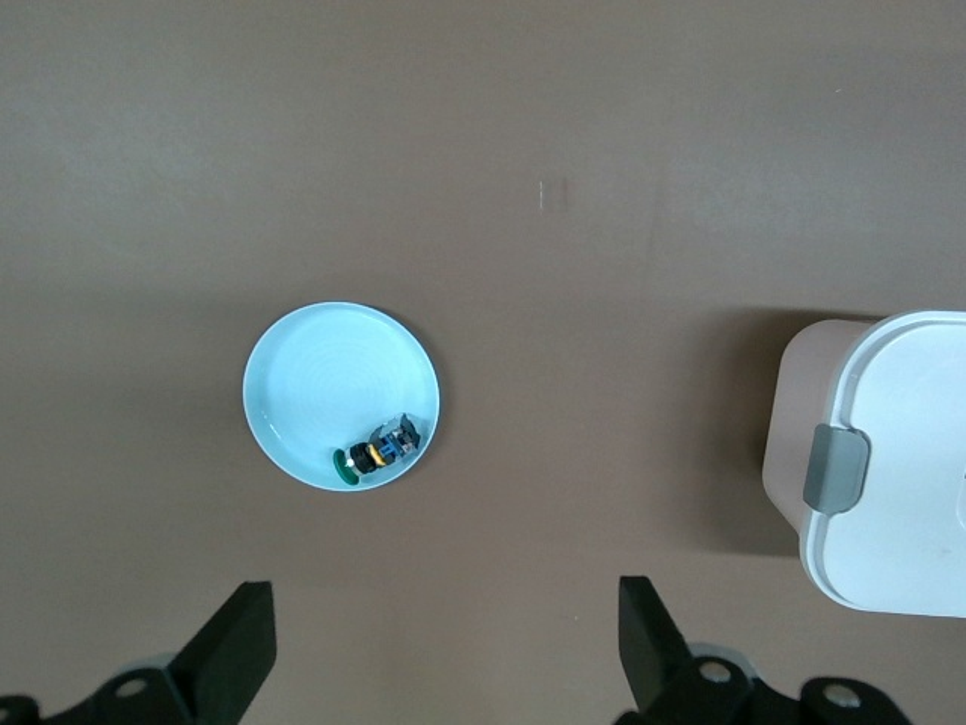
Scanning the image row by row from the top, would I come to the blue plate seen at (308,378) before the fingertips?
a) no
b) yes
b
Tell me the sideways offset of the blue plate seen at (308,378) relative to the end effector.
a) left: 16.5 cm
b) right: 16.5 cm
a
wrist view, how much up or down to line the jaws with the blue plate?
up: 1.8 cm
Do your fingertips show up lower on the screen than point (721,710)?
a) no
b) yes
a
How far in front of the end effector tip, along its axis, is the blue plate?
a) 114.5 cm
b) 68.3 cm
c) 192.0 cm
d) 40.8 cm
d
